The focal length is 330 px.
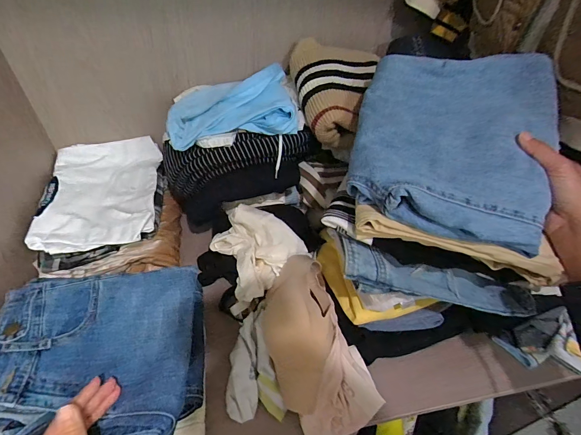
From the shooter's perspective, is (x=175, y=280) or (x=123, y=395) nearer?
(x=123, y=395)

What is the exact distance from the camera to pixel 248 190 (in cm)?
56.2

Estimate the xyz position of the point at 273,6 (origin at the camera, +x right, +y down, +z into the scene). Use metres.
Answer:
(-0.029, -0.365, 0.567)

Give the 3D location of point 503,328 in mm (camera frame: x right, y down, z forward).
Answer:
(338, 177, 521)

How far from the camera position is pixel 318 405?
41.9 centimetres

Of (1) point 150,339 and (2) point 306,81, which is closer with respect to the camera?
(1) point 150,339

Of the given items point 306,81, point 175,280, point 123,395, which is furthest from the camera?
point 306,81

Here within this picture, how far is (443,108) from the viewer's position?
1.423ft

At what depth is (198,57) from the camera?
59.5cm

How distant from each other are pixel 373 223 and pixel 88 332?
38.3cm

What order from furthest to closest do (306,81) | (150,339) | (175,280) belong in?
1. (306,81)
2. (175,280)
3. (150,339)

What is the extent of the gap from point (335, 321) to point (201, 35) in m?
0.528

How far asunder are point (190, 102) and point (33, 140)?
29.9 cm

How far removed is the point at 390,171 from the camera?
34.6 centimetres

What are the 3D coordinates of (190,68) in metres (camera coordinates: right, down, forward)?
(-0.185, -0.275, 0.606)

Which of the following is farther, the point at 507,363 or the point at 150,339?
the point at 507,363

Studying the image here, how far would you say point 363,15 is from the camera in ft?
1.990

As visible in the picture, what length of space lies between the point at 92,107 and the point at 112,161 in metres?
0.106

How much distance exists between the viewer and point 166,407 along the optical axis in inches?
14.25

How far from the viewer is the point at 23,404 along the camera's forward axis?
0.357 m

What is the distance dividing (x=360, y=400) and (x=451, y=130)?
37.0cm

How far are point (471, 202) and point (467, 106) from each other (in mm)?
169

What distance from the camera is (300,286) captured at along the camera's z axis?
1.474 ft
